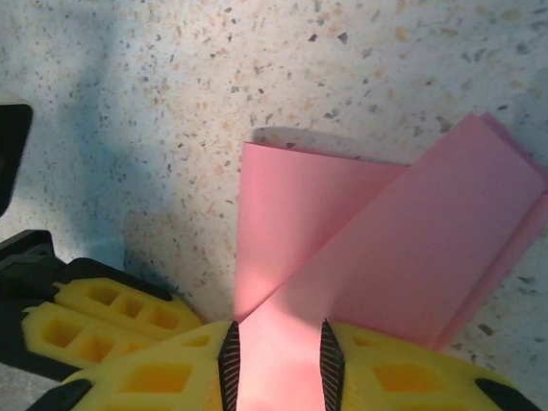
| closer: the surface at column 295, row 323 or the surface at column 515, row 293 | The surface at column 515, row 293. |
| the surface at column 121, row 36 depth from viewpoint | 14.3 centimeters. |
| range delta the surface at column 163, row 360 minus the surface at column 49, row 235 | -9.5 centimeters. |
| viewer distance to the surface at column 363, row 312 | 9.2 centimeters. |
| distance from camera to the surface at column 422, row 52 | 8.0 centimeters. |
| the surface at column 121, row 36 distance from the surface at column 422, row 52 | 11.6 centimeters. |
